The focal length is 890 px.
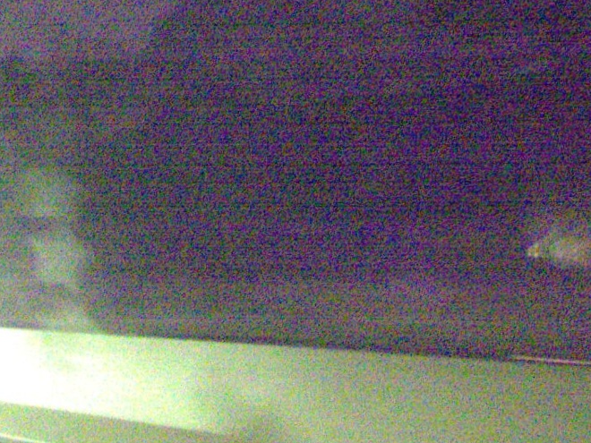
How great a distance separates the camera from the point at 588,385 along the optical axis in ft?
16.0

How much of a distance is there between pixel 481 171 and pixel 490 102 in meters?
8.47

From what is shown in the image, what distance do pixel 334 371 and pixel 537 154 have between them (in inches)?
1400

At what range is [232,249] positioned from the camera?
37.5 m

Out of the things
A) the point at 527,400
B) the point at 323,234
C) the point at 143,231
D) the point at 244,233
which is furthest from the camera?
the point at 143,231

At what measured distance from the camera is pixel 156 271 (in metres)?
39.3

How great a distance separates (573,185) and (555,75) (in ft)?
31.4

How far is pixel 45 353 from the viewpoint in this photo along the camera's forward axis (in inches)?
271

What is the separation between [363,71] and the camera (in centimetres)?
4212

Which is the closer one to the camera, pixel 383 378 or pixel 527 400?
pixel 527 400

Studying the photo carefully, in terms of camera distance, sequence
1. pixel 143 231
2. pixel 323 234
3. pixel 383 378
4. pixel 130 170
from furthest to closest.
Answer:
pixel 130 170 > pixel 143 231 > pixel 323 234 > pixel 383 378

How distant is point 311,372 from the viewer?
5.68 m

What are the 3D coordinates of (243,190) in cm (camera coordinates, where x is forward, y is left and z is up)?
(4111, 247, 140)

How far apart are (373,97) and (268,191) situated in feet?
21.1

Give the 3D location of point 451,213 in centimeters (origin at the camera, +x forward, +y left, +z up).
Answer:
(3431, -546, 27)

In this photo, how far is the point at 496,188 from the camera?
111 ft

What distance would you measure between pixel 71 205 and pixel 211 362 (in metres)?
42.7

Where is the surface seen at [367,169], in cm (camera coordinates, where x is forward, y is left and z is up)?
(3765, -275, 203)

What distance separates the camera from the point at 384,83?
40881mm

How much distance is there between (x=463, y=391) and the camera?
524 centimetres

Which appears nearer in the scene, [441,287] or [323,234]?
[441,287]

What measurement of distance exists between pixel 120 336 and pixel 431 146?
30322 mm
